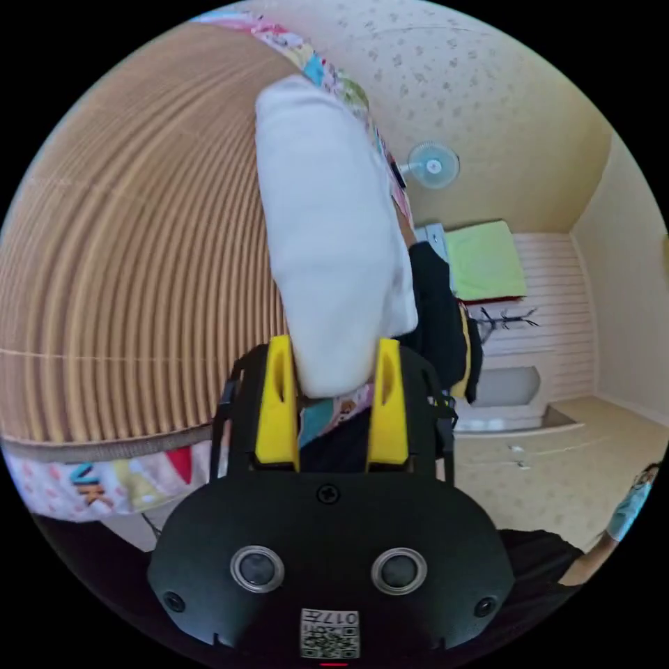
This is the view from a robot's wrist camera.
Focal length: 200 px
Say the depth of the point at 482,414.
The camera is 69.3 inches from the point at 482,414.
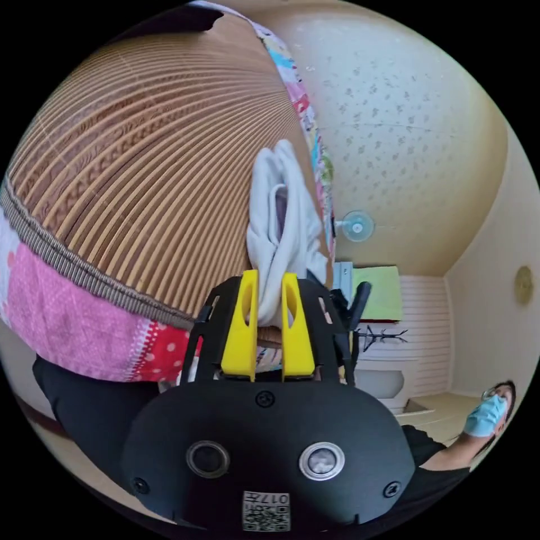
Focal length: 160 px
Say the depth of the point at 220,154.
The camera is 5.2 inches from the point at 220,154.
